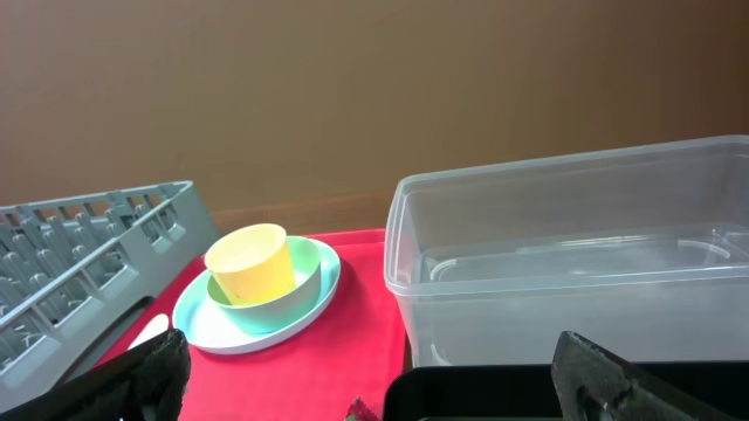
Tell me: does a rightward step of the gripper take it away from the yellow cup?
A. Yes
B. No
A
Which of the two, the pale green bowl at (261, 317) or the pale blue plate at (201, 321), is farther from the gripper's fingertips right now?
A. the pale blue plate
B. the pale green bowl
A
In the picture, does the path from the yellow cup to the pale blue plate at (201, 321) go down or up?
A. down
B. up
A
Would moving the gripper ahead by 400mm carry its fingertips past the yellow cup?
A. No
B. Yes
B
